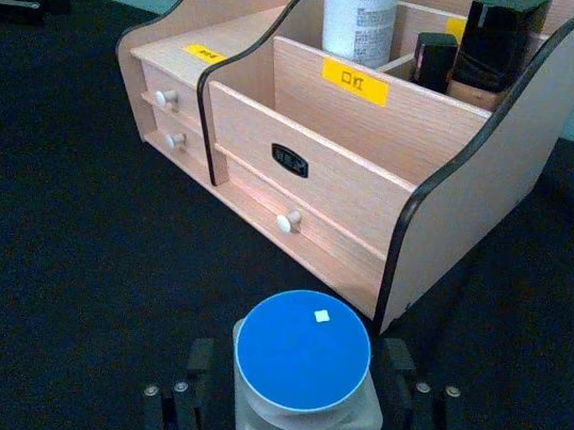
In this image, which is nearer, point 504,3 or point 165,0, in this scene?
point 504,3

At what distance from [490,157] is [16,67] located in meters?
0.563

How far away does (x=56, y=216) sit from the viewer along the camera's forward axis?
12.31 inches

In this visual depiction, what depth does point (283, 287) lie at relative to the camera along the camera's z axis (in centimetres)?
25.8

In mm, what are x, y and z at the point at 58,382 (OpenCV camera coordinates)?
(-120, 88, 215)

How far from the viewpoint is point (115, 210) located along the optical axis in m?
0.316

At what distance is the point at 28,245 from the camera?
0.289 metres

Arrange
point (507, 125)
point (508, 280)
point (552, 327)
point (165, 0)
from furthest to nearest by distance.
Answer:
point (165, 0)
point (508, 280)
point (552, 327)
point (507, 125)

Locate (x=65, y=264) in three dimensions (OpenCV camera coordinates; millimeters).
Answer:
(-148, 33, 277)

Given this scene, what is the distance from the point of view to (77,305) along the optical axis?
25.2 centimetres

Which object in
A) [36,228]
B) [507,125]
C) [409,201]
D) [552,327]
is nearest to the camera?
[409,201]

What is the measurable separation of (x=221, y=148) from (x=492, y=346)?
0.208m

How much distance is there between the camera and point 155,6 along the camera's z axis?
26.86 inches

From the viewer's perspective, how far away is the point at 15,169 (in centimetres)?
35.8

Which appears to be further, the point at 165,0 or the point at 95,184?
the point at 165,0

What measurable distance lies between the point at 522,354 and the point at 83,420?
0.226 m

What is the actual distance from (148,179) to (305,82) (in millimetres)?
152

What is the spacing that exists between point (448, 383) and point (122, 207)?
251 millimetres

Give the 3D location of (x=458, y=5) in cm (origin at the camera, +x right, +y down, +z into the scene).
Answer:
(12.0, -14.7, 29.6)

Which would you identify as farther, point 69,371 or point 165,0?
point 165,0

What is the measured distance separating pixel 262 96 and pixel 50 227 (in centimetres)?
18.3

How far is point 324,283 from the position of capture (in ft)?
0.849

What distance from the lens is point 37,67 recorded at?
52.0 cm
